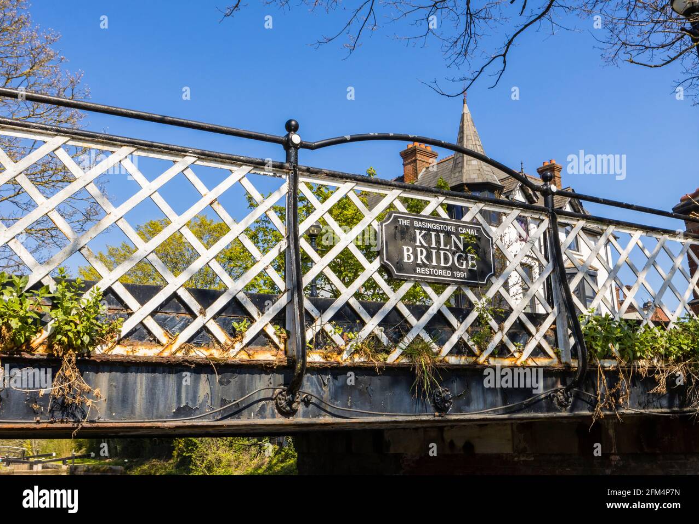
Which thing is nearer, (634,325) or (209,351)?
(209,351)

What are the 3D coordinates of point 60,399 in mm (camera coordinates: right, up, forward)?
(-1775, -847, 3719)

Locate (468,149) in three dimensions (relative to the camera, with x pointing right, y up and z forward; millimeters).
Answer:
(1158, 1092, 5879)

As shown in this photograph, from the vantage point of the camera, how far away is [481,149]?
92.8ft

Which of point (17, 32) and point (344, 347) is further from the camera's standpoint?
point (17, 32)

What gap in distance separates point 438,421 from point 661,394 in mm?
2983

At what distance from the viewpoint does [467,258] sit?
5614 millimetres

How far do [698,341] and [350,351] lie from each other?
4.30m

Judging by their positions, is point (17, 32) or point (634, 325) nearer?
point (634, 325)

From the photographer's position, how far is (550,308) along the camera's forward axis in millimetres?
6177

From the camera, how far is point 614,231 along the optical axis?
6858 millimetres

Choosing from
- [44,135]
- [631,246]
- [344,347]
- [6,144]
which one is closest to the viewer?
[44,135]

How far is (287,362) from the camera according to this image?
4.49 metres

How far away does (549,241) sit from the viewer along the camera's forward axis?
6232 mm

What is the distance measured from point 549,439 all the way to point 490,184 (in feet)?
62.7

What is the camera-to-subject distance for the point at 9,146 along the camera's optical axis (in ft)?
42.4

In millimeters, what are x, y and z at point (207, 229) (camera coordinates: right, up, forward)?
(-8186, 1882, 34870)

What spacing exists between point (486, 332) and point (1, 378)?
383 cm

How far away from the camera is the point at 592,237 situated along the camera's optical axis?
3745 centimetres

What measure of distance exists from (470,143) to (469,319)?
23819 mm

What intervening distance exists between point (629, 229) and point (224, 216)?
4.74 meters

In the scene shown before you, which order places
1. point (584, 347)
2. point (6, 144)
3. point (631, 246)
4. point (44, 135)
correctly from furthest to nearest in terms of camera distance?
1. point (6, 144)
2. point (631, 246)
3. point (584, 347)
4. point (44, 135)

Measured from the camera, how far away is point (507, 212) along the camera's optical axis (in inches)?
243
